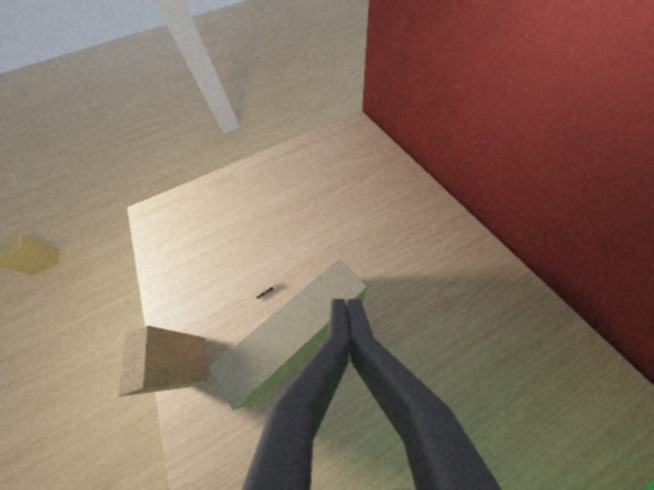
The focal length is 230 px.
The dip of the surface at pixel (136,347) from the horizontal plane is 0°.
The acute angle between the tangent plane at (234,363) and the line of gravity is 90°.
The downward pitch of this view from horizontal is 62°.
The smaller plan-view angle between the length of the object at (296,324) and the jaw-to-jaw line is 41°.
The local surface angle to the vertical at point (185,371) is 0°.
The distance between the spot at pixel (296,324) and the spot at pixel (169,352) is 19.8 cm.
